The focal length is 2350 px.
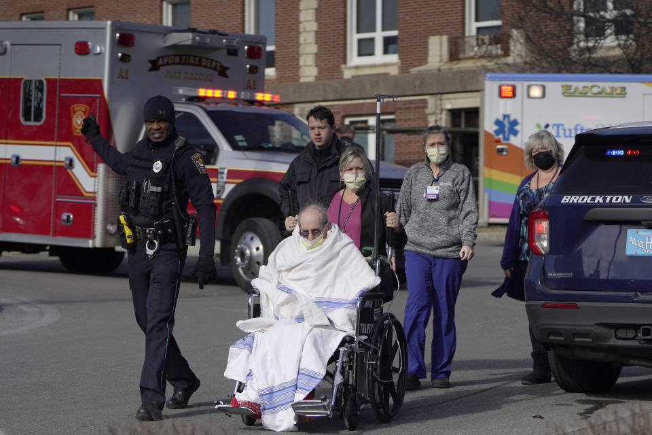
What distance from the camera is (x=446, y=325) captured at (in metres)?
16.9

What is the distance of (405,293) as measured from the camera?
96.9 ft

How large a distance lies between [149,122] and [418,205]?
3017 mm

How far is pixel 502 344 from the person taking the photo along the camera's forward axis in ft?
70.5

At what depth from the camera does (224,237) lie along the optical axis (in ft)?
94.7

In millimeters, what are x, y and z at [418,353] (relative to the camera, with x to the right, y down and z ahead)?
(659, 970, 16844)

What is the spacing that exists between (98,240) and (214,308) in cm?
424

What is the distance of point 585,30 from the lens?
4428 centimetres

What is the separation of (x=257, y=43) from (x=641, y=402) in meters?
18.3

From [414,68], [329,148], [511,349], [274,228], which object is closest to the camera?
[329,148]

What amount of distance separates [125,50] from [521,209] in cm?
1291

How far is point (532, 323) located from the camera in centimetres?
1473

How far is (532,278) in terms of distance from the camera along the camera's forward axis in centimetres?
1473

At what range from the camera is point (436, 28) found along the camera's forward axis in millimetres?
54281

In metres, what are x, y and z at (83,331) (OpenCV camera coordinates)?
(-2.31, 1.09, 22.48)

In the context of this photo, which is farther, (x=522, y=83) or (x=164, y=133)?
(x=522, y=83)

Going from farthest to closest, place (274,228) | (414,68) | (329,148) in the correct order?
1. (414,68)
2. (274,228)
3. (329,148)

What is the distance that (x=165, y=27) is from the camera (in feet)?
101

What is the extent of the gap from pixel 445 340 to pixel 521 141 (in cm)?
2093

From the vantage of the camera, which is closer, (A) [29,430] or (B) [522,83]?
(A) [29,430]

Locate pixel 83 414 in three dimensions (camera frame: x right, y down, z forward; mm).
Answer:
(-1504, 1226, 14609)

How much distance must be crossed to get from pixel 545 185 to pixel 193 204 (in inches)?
143

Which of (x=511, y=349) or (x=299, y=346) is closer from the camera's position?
(x=299, y=346)
